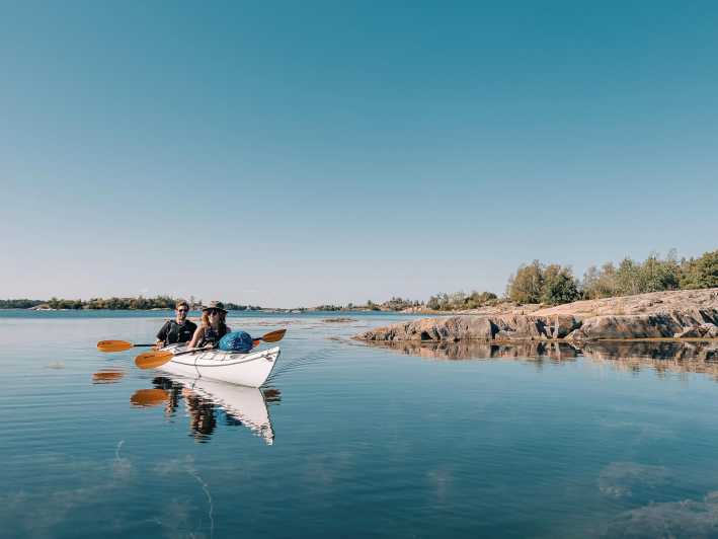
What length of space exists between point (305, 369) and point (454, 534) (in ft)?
70.5

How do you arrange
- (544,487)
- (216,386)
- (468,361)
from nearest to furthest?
(544,487) < (216,386) < (468,361)

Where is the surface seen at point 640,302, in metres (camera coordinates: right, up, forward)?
(36.45, -4.26, 60.34)

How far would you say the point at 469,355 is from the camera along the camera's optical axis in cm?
3606

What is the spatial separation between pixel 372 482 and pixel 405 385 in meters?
12.8

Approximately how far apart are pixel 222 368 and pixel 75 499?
1299cm

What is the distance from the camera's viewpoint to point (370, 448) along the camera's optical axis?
12594 millimetres

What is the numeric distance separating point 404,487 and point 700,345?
43996 mm

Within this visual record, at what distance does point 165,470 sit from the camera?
10.7 m

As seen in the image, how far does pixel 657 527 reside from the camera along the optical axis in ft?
26.6

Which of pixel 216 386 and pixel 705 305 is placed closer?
pixel 216 386

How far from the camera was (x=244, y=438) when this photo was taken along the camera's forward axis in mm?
13352

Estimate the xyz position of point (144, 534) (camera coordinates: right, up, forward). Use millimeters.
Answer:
(-3571, -4405, 7754)

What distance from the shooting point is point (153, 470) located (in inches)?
421

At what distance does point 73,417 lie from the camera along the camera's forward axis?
15.9 metres

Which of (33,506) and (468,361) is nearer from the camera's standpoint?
(33,506)

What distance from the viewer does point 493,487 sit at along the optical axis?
994 centimetres

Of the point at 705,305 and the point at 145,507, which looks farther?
the point at 705,305

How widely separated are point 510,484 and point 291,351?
32.0 metres

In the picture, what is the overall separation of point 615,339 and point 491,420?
39724 mm

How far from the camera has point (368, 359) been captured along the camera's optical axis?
111 ft

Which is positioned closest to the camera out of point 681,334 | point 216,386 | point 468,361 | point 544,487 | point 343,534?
point 343,534

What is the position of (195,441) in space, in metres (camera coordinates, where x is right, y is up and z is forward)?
(-4.57, -4.82, 13.08)
